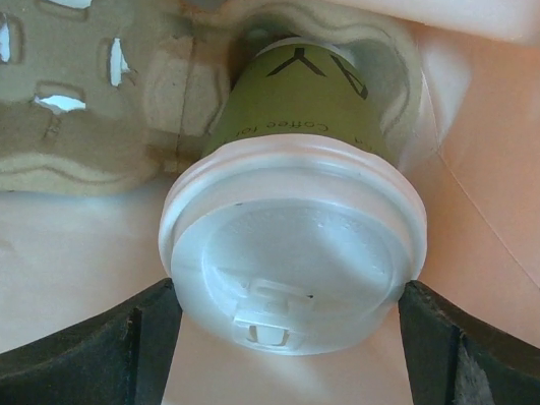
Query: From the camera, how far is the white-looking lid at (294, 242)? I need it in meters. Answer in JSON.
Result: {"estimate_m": 0.122}
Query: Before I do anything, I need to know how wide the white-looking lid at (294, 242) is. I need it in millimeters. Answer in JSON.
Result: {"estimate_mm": 78}
